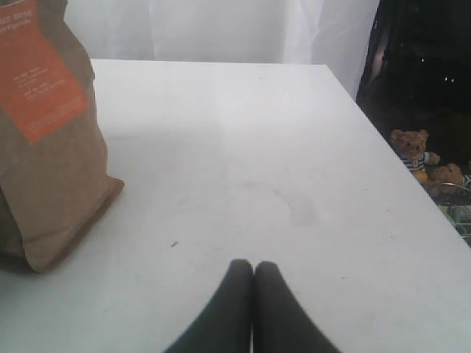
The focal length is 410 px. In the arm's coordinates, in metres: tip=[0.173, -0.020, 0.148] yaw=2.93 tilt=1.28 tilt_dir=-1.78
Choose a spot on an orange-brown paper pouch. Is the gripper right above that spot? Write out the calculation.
Orange-brown paper pouch: pixel (39, 141)
Going straight down, the gripper lands: below the picture
Gap right in the picture ≈ -0.147 m
Gap up in the picture ≈ 0.170 m
Picture right, in the arm's axes = (cos(yaw), sin(yaw)) = (cos(2.93), sin(2.93)) = (-0.978, 0.210)
Picture up, in the arm's axes = (-sin(yaw), cos(yaw)) = (-0.210, -0.978)
Move = gap right × picture right + gap up × picture up = -0.147 × (-0.978, 0.210) + 0.170 × (-0.210, -0.978) = (0.108, -0.197) m
Goal = tip + move = (0.173, -0.020) + (0.108, -0.197) = (0.281, -0.217) m
Distance to move = √(0.108² + (-0.197)²) = 0.225 m
Lined up (within 0.02 m)? 0.225 ≥ 0.02, so no
